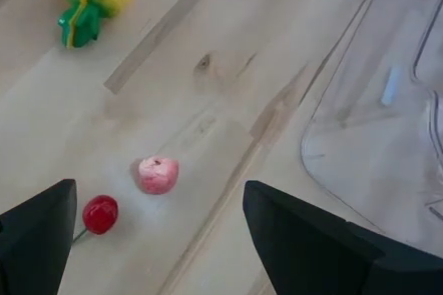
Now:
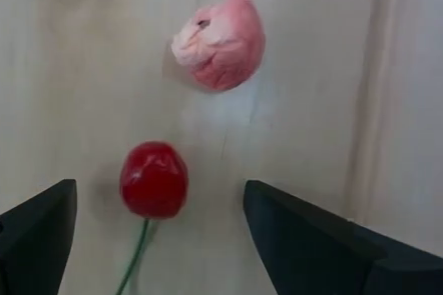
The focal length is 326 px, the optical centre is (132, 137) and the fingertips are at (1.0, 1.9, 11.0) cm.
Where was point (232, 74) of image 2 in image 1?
[155, 188]
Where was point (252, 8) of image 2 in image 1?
[177, 169]
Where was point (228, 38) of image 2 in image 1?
[162, 174]
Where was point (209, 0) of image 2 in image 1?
[164, 153]
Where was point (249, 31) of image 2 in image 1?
[171, 176]
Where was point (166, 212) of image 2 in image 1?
[99, 230]
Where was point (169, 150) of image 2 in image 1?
[115, 204]
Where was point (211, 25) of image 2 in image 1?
[160, 165]
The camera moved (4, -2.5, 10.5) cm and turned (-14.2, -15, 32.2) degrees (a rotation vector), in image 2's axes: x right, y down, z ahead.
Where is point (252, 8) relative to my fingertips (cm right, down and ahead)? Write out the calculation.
Match in image 1: (177, 169)
Lens distortion: small, but there's too little parallax to triangulate reliably
Estimated depth ≈ 9.5 cm
Right of the camera = (x - centre x) * depth / focal length = (252 - 132) * 9.5 / 326 = 3.5 cm
Down from the camera = (y - centre y) * depth / focal length = (8 - 137) * 9.5 / 326 = -3.8 cm
From the fingertips = (right, down, depth) - fingertips = (3.5, -3.8, 9.5) - (1.0, 1.9, 11.0) = (2.5, -5.7, -1.5) cm
Is that point where the fingertips would close? no
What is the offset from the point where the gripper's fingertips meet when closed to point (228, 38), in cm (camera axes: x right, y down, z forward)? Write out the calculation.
Match in image 1: (162, 174)
Lens distortion: small
Without the rotation = (162, 174) rotated by (14.2, 15, -32.2) degrees = (242, 48)
Disparity in x = 242 - 228 = 14 px
Pixels from centre = 242 - 132 = 110 px
Depth = (focal length * move right - pixels from centre * move ahead) / disparity = (326 * 4 - 110 * 10.5) / 14 = (1304 - 1155) / 14 = 149 / 14 = 10.6 cm
Right of the camera = (x - centre x) * depth / focal length = (228 - 132) * 10.6 / 326 = 3.1 cm
Down from the camera = (y - centre y) * depth / focal length = (38 - 137) * 10.6 / 326 = -3.2 cm
From the fingertips = (right, down, depth) - fingertips = (3.1, -3.2, 10.6) - (1.0, 1.9, 11.0) = (2.1, -5.1, -0.4) cm
Is that point where the fingertips would close? no
